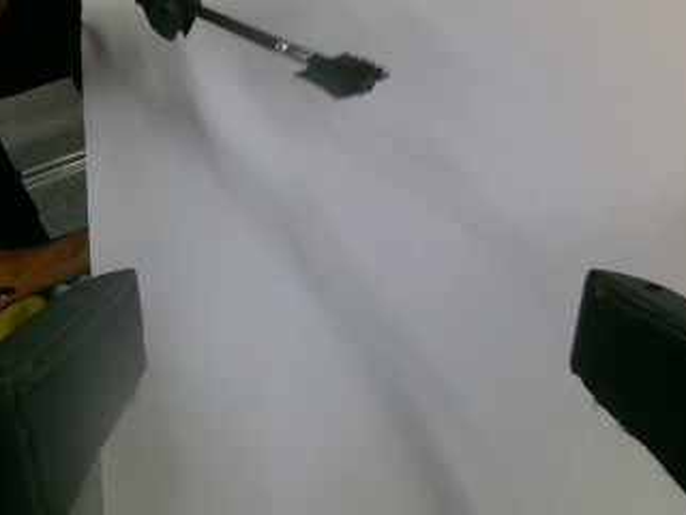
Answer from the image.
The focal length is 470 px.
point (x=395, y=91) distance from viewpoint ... 292 millimetres
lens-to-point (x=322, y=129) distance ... 277 millimetres
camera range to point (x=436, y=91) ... 289 millimetres
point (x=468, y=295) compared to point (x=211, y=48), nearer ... Point (x=468, y=295)
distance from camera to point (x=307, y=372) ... 190 millimetres
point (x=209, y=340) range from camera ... 202 millimetres
